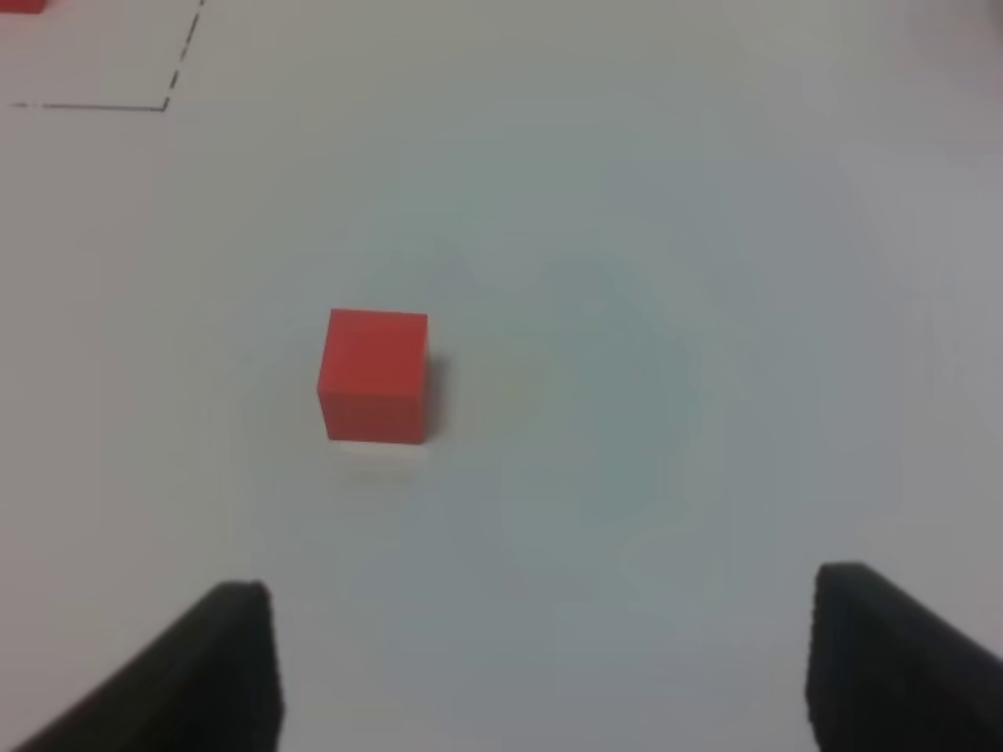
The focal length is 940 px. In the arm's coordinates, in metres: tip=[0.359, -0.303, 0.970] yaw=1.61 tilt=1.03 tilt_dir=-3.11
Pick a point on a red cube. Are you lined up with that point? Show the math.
Red cube: at (370, 387)
Spot straight below the gripper: below the picture
Gap right in the picture ≈ -0.054 m
Gap up in the picture ≈ 0.173 m
Picture right, in the arm's axes = (cos(yaw), sin(yaw)) = (cos(1.61), sin(1.61)) = (-0.039, 0.999)
Picture up, in the arm's axes = (-sin(yaw), cos(yaw)) = (-0.999, -0.039)
Move = gap right * picture right + gap up * picture up = -0.054 * (-0.039, 0.999) + 0.173 * (-0.999, -0.039) = (-0.171, -0.061) m
Target = tip + move = (0.359, -0.303) + (-0.171, -0.061) = (0.188, -0.364) m
Distance to move = sqrt((-0.171)^2 + (-0.061)^2) = 0.182 m
Lined up (within 0.02 m)? 0.182 >= 0.02, so no
